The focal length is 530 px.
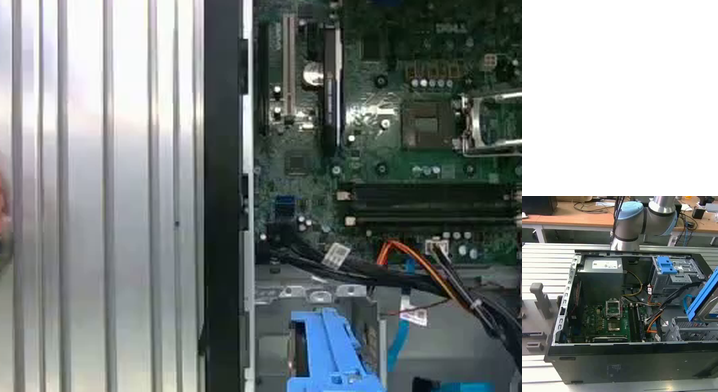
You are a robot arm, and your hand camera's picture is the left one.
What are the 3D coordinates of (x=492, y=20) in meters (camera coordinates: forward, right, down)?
(0.459, 0.200, -0.150)

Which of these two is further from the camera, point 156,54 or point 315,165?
point 156,54

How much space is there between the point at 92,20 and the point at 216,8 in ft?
0.763

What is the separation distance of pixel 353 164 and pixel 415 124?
0.063 m

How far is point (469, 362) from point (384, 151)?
0.655ft

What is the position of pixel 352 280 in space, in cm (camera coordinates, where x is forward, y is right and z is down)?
(38.0, 6.6, 6.1)

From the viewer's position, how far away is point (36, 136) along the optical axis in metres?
0.488

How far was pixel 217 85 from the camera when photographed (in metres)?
0.302

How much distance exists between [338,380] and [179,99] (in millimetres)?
391

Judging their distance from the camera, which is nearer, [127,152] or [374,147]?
[374,147]

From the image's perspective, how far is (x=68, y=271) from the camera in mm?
474

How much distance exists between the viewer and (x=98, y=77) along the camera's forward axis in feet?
1.609

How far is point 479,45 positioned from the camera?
458 millimetres

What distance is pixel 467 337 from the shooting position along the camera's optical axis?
447 mm

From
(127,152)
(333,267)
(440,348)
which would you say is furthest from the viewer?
(127,152)

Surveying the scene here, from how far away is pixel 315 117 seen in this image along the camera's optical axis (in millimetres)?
456

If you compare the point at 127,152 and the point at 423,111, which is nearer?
the point at 423,111

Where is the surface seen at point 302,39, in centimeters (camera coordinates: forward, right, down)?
(46.2, 3.6, -13.1)

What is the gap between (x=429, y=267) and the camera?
38.9 centimetres

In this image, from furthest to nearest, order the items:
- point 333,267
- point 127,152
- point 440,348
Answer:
1. point 127,152
2. point 440,348
3. point 333,267

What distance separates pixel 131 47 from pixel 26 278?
22.3 centimetres

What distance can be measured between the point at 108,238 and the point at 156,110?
0.396 ft

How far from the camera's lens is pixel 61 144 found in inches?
19.24
